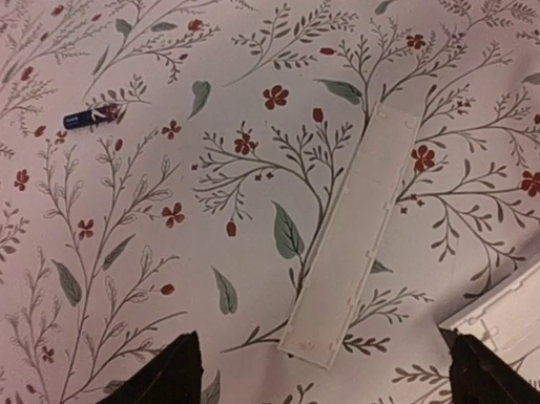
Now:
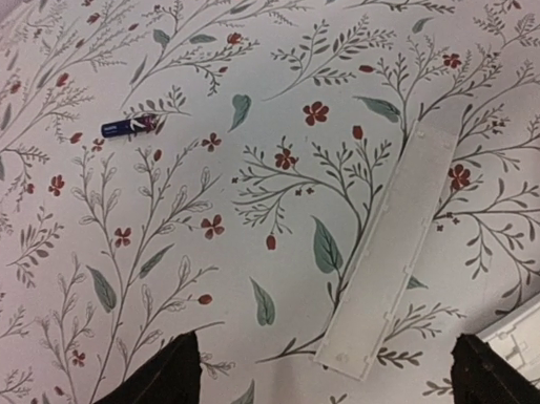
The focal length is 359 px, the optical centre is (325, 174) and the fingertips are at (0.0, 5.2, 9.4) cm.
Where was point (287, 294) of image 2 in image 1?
[249, 281]
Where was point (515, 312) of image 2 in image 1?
[485, 296]
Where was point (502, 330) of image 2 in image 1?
[472, 314]
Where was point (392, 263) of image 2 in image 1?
[355, 248]
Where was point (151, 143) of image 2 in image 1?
[113, 133]
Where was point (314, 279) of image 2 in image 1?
[276, 265]
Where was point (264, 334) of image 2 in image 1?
[227, 323]
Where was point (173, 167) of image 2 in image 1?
[134, 156]
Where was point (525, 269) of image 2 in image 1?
[494, 251]
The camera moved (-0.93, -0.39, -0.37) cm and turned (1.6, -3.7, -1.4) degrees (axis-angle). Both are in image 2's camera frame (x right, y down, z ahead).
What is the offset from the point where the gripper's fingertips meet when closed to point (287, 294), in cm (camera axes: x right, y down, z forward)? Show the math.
Same point in image 1: (249, 281)
Lens distortion: too large to triangulate
Estimated depth ~ 18.2 cm
Right of the camera ~ -2.0 cm
Down from the camera ~ 6.4 cm
Offset = (right, down, depth) - fingertips = (-2.0, 6.4, 18.2) - (0.0, 5.2, 9.4) = (-2.0, 1.2, 8.8) cm
Between the fingers? no
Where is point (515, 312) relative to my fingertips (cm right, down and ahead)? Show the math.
Same point in image 1: (485, 296)
Lens distortion: too large to triangulate
Estimated depth ~ 15.8 cm
Right of the camera ~ 9.8 cm
Down from the camera ~ 7.1 cm
Offset = (right, down, depth) - fingertips = (9.8, 7.1, 15.8) - (0.0, 5.2, 9.4) = (9.8, 1.9, 6.4) cm
Between the fingers? no
